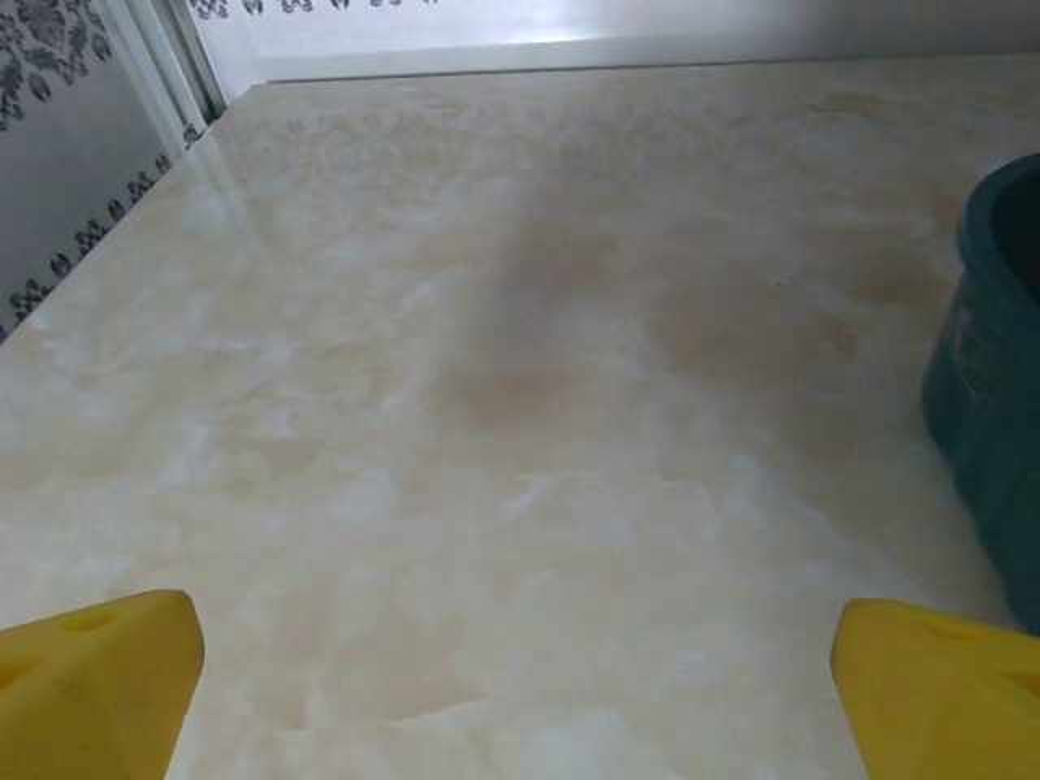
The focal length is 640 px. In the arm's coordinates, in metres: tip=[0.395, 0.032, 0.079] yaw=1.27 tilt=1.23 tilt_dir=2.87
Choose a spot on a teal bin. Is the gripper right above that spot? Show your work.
Teal bin: at (983, 369)
Spot straight below the gripper: (531, 757)
Offset right in the picture ≈ 0.103 m
Offset up in the picture ≈ 0.063 m
Picture right, in the arm's axes = (cos(yaw), sin(yaw)) = (cos(1.27), sin(1.27)) = (0.296, 0.955)
Picture up, in the arm's axes = (-sin(yaw), cos(yaw)) = (-0.955, 0.296)
Move = offset right × picture right + offset up × picture up = 0.103 × (0.296, 0.955) + 0.063 × (-0.955, 0.296) = (-0.030, 0.117) m
Goal = tip + move = (0.395, 0.032) + (-0.030, 0.117) = (0.365, 0.149) m
Length of the move = √((-0.030)² + 0.117²) = 0.121 m
Lined up (within 0.02 m)? 0.121 ≥ 0.02, so no
